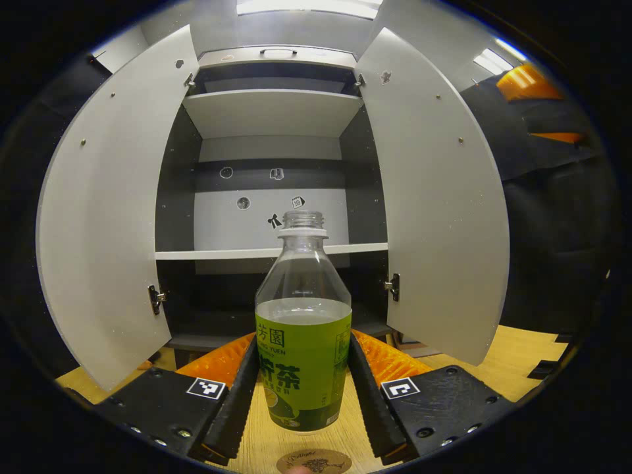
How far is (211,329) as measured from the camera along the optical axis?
0.373 metres

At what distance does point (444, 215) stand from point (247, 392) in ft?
0.988

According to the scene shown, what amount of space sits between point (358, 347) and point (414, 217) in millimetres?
270

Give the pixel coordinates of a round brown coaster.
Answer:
(313, 463)

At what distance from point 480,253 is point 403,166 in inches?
8.44

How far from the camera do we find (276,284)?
4.44 inches

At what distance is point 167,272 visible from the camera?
1.094ft

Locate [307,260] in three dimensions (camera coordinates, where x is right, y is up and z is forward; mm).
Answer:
(-5, -15, 117)

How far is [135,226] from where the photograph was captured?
0.228 metres

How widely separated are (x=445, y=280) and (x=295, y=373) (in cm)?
24.7

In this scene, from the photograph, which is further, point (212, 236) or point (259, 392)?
point (212, 236)

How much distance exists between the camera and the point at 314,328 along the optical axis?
99mm

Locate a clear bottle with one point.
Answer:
(304,328)

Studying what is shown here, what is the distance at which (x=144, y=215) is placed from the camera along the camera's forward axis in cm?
25.4

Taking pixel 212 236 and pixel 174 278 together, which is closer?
pixel 174 278

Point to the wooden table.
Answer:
[272, 438]

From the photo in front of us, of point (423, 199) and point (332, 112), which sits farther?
point (332, 112)

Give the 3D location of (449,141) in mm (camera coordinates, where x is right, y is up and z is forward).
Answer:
(182, 146, 213)

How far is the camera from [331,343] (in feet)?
0.334

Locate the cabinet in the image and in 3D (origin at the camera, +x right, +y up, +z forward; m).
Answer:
(272, 118), at (-0.121, 0.393, 0.516)

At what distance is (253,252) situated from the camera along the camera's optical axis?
0.332 metres
